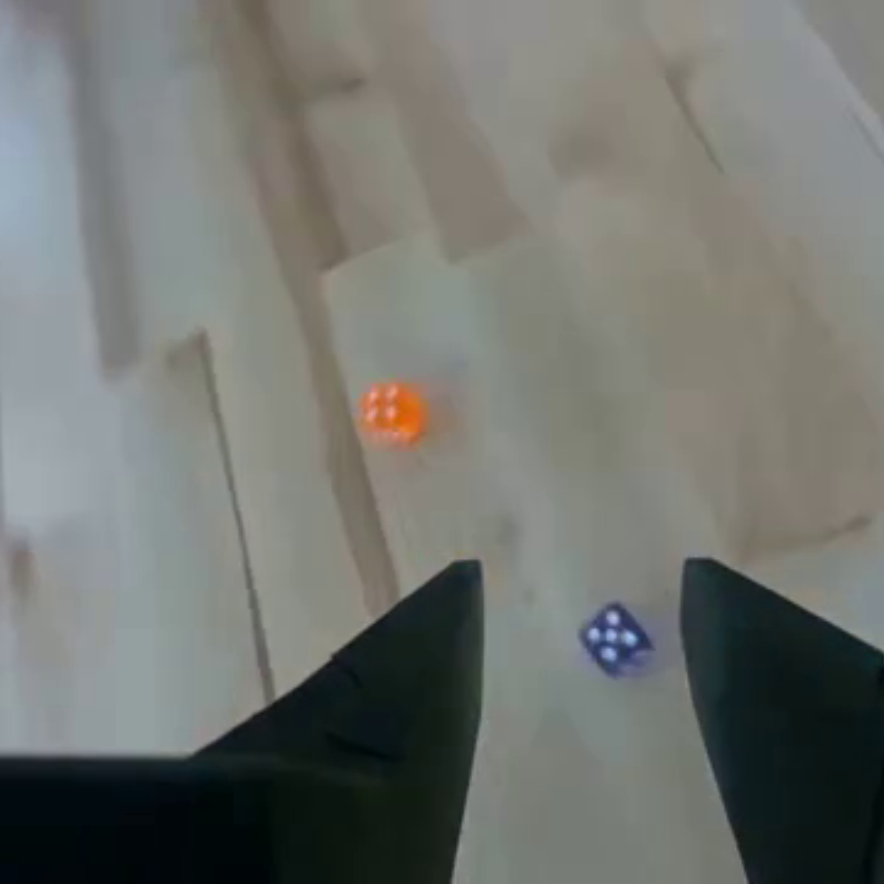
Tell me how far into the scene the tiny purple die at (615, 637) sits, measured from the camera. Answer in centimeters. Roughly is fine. 20 centimeters.
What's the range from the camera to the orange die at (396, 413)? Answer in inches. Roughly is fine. 9 inches.
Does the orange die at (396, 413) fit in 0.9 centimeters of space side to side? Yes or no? No.
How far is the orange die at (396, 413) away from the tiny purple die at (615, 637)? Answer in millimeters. 88 millimeters.
